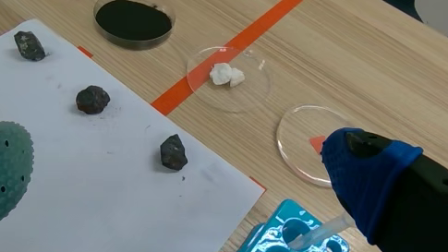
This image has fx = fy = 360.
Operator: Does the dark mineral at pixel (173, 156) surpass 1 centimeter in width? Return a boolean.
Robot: True
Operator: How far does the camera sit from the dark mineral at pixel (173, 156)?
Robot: 30.2 centimeters.
